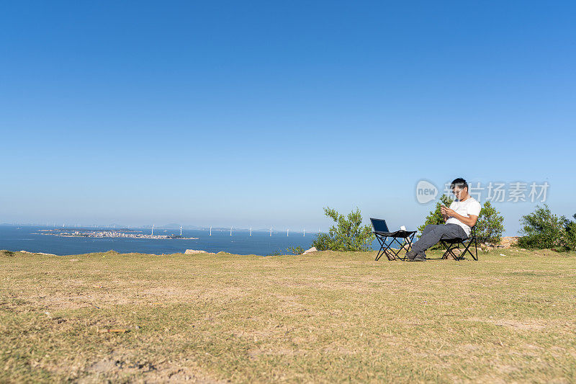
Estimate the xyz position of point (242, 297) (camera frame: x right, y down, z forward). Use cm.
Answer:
(-42, 97, 305)

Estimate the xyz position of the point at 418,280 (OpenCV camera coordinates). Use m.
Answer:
(1.68, 1.14, 4.29)

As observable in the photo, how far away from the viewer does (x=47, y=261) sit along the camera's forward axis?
6508mm

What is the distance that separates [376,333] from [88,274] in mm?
4083

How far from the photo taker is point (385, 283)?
13.2 feet

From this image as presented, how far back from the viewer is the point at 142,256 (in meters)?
7.71

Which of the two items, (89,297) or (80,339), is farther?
(89,297)

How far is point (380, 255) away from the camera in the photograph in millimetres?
8312

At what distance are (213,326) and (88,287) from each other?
79.4 inches

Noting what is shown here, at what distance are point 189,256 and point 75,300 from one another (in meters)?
5.29

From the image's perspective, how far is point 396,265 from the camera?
6.32 metres

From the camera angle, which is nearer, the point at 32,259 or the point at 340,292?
the point at 340,292

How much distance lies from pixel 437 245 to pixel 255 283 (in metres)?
8.78

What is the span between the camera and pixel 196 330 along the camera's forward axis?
2.08 m

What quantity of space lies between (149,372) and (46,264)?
5.59 metres

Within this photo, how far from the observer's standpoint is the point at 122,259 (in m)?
7.05

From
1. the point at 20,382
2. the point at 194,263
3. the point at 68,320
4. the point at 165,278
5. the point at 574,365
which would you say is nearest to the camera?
the point at 20,382

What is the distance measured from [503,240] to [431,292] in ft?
42.7

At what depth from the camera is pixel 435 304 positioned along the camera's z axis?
2842 millimetres

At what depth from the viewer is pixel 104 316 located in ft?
7.58

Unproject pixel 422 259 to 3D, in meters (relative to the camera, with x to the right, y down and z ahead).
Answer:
(2.92, 1.47, 7.25)

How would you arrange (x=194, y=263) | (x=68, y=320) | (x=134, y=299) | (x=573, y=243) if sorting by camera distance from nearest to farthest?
(x=68, y=320) → (x=134, y=299) → (x=194, y=263) → (x=573, y=243)

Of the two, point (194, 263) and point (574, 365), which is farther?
point (194, 263)
